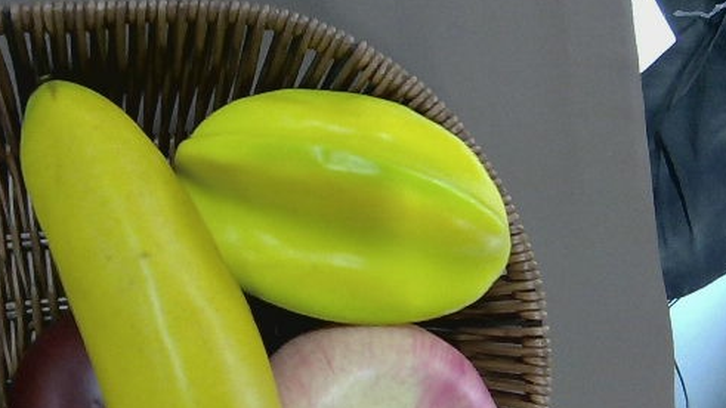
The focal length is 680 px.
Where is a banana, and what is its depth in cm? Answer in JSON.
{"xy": [160, 308], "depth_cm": 15.5}
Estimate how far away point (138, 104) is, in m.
0.226
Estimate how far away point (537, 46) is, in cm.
27.6
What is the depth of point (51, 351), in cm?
19.0
